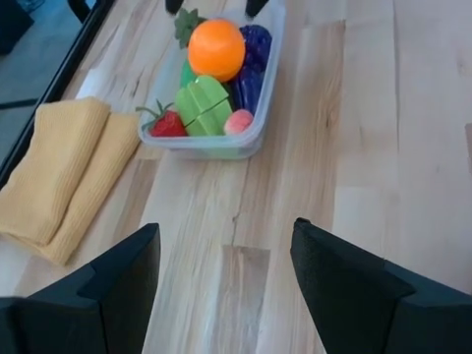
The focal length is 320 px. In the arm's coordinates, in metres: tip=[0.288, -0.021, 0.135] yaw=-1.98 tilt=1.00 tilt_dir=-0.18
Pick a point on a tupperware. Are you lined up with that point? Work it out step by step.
Tupperware: at (262, 102)
Going straight down, the gripper lands at: (282, 320)
Error right in the picture: about 0.017 m (as if seen from straight overhead; perspective puts the point's pixel left of the landing spot)
Error up in the picture: about 0.152 m
Picture right, in the arm's axes = (cos(yaw), sin(yaw)) = (cos(-1.98), sin(-1.98)) = (-0.398, -0.917)
Picture up, in the arm's axes = (-sin(yaw), cos(yaw)) = (0.917, -0.398)
Move = error right * picture right + error up * picture up = 0.017 * (-0.398, -0.917) + 0.152 * (0.917, -0.398) = (0.133, -0.076) m
New position = tip + move = (0.288, -0.021) + (0.133, -0.076) = (0.421, -0.097) m
Length of the move = sqrt(0.133^2 + (-0.076)^2) = 0.153 m
Lined up (within 0.02 m)? 0.153 >= 0.02, so no
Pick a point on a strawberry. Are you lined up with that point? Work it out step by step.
Strawberry: at (168, 122)
Going straight down, the gripper lands at: (282, 320)
Error right in the picture: about -0.067 m
Error up in the picture: about 0.160 m
Picture right, in the arm's axes = (cos(yaw), sin(yaw)) = (cos(-1.98), sin(-1.98)) = (-0.398, -0.917)
Picture up, in the arm's axes = (-sin(yaw), cos(yaw)) = (0.917, -0.398)
Move = error right * picture right + error up * picture up = -0.067 * (-0.398, -0.917) + 0.160 * (0.917, -0.398) = (0.173, -0.002) m
New position = tip + move = (0.288, -0.021) + (0.173, -0.002) = (0.461, -0.023) m
Length of the move = sqrt(0.173^2 + (-0.002)^2) = 0.173 m
Lined up (within 0.02 m)? 0.173 >= 0.02, so no
